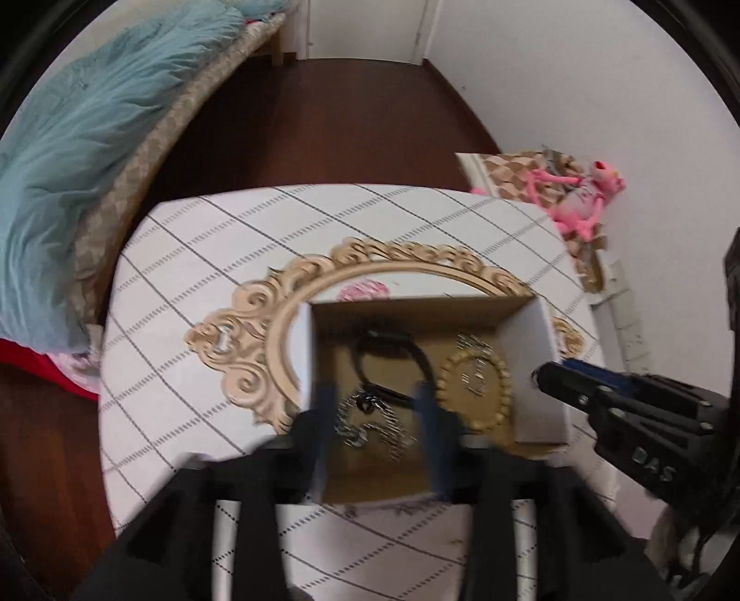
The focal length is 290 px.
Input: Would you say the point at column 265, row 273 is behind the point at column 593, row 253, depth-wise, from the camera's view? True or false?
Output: False
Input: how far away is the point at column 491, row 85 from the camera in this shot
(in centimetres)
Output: 90.5
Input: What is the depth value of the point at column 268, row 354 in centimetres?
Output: 22.1
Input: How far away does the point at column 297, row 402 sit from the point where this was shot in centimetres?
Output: 21.0
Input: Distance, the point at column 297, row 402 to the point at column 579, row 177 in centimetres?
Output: 85.2
